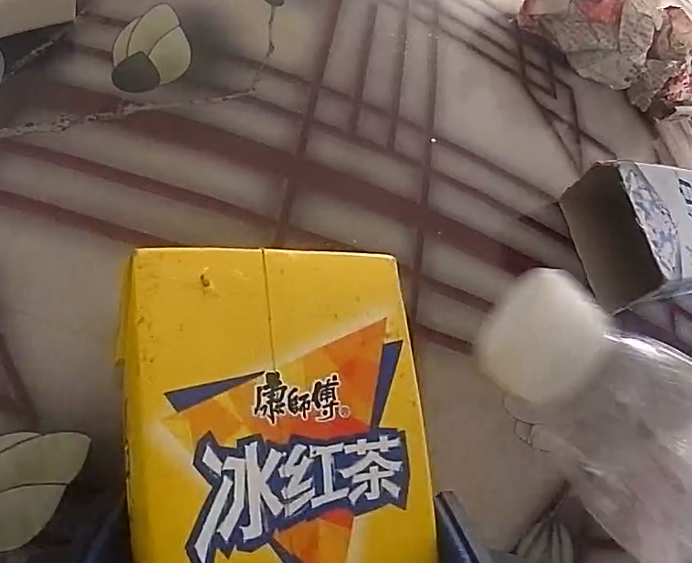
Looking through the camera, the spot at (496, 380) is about 16.0 cm away.
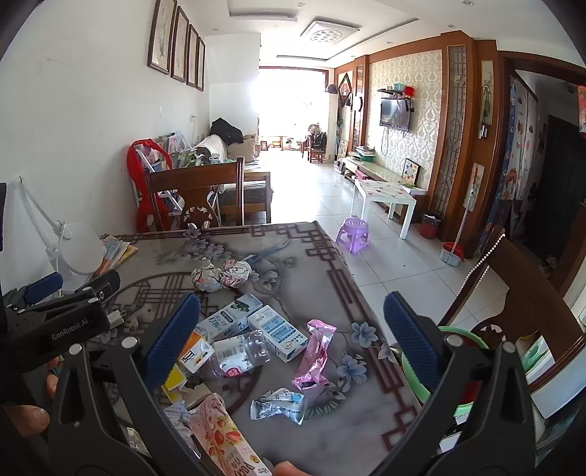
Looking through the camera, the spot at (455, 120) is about 165.8 cm away.
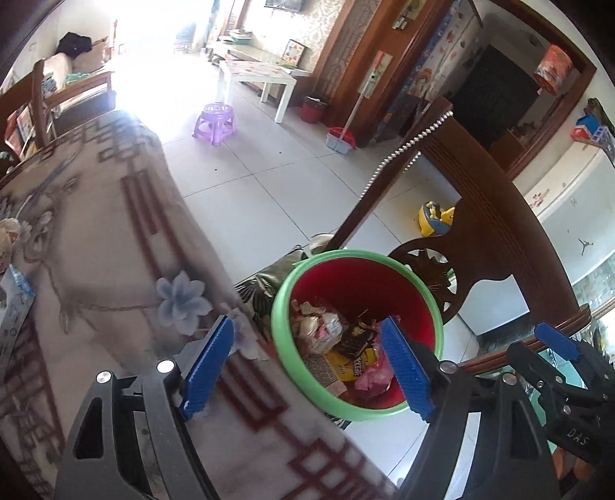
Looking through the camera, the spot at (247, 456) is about 14.8 cm away.
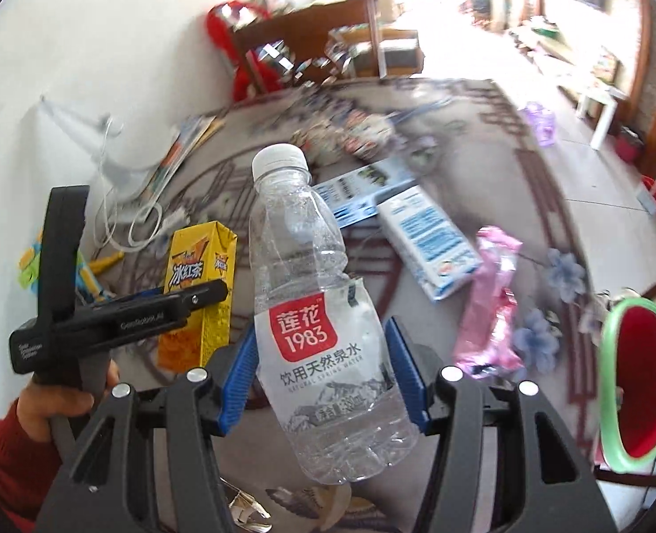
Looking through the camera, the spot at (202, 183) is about 44.4 cm away.
